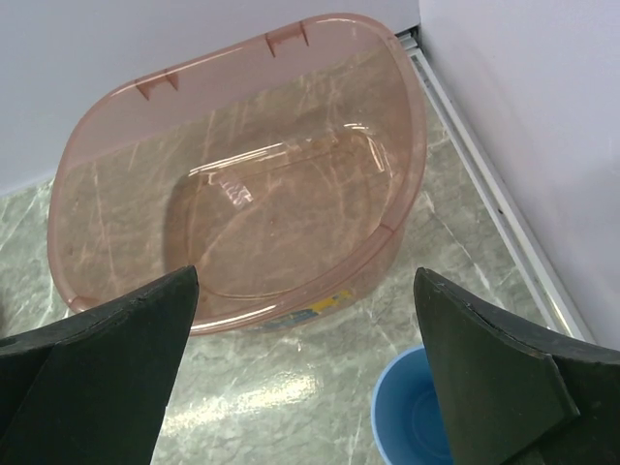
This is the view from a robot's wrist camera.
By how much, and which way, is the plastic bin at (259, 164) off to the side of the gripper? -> left 8.5 centimetres
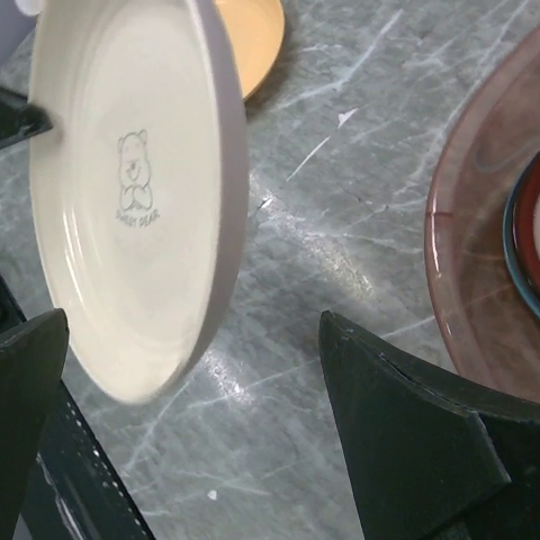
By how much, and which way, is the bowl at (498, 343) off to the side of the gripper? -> right 23.4 centimetres
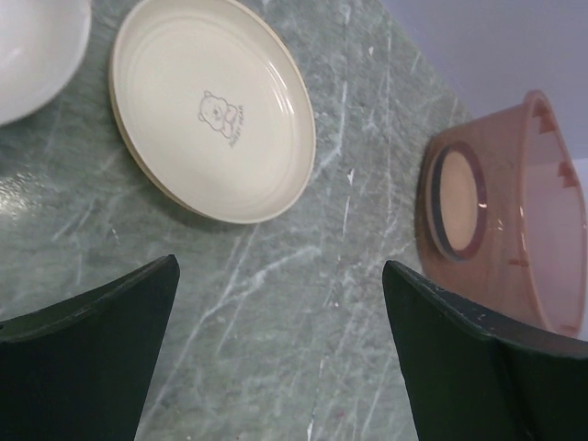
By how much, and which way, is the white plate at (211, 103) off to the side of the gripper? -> left 6.7 centimetres
